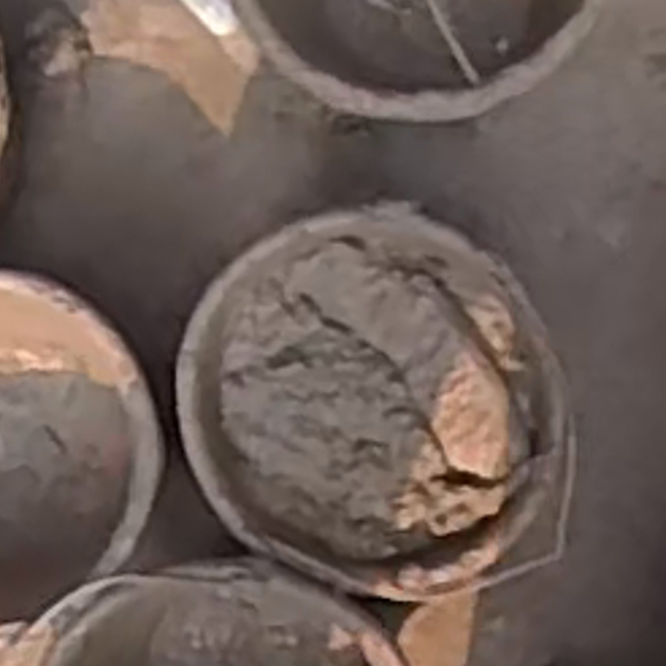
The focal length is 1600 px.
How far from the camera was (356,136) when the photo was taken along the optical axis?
3.941 feet

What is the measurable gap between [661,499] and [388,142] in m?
0.331

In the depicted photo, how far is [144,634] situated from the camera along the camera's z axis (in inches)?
46.03

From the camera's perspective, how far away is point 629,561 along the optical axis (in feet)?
3.820

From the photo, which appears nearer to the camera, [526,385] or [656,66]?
[526,385]

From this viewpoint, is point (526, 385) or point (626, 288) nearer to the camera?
point (526, 385)

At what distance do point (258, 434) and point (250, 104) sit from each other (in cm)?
28.7

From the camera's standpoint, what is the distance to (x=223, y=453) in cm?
105.3

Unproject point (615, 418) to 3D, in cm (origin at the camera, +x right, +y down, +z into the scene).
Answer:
(20.9, 6.3, 118.2)

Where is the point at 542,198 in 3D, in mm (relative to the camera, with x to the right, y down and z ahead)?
(158, -101, 1197)

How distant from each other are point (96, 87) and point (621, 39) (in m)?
0.398

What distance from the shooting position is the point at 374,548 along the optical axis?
104.9cm

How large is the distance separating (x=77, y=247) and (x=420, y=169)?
26.3 cm

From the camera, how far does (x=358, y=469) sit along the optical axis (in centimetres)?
105.2

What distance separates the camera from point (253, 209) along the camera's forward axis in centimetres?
119.3

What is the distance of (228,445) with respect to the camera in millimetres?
1055

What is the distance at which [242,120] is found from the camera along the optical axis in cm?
120.7

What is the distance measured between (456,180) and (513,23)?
0.412ft

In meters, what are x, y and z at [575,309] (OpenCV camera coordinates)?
(0.181, -0.017, 1.193)

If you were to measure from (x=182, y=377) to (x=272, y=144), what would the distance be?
9.47 inches

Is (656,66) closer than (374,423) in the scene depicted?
No
